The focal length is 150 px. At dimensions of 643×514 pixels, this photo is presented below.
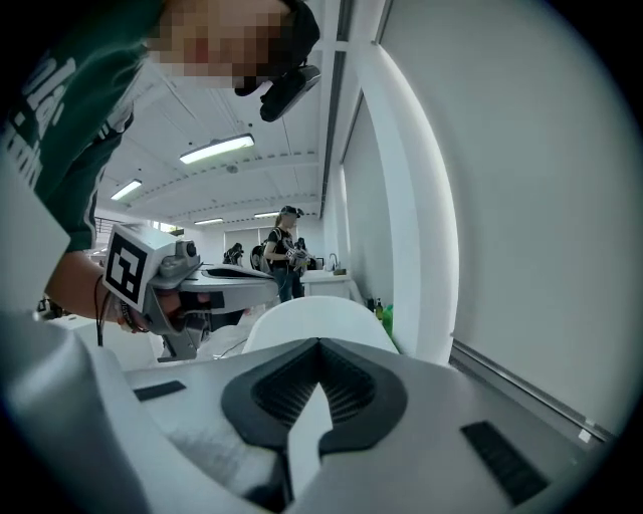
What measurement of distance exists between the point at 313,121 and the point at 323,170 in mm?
945

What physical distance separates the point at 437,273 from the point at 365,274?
1.11 metres

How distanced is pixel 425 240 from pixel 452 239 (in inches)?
4.68

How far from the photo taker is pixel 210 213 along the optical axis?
3838 millimetres

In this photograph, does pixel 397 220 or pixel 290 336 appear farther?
pixel 290 336

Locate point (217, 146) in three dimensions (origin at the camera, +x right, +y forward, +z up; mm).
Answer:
(-1292, 1381, 1446)

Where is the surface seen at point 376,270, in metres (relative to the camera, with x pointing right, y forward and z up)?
(0.461, 1.268, -0.062)

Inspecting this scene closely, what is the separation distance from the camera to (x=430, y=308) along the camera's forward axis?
0.45 meters

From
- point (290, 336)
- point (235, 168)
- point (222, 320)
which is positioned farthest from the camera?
point (235, 168)

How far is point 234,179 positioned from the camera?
265.7cm

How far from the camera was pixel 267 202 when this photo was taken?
12.709 ft

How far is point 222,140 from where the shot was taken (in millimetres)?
1354

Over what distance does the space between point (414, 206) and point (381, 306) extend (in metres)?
0.90

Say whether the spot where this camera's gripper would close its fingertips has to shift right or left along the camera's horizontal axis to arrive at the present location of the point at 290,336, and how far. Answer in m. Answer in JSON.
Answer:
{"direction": "left", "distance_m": 0.184}

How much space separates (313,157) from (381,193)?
1846 mm

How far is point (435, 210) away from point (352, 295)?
113.2cm

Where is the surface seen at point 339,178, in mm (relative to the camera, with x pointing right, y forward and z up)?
(252, 2140, 1300)

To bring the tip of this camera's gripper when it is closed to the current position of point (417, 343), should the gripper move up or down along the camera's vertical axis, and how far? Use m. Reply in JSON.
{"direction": "down", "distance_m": 0.235}

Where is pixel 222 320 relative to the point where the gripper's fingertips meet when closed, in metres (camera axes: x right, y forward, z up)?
(-0.129, 0.073, -0.025)

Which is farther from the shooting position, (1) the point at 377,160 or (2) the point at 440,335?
(1) the point at 377,160

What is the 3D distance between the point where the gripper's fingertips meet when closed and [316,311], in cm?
89.7

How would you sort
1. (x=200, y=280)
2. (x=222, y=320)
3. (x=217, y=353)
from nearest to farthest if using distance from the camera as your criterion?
(x=200, y=280) → (x=222, y=320) → (x=217, y=353)

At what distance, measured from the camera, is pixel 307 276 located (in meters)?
1.61

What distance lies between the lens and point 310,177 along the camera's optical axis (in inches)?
117.57

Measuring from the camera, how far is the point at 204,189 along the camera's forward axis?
9.019 ft

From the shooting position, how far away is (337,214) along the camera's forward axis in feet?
7.09

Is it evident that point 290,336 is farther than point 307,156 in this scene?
No
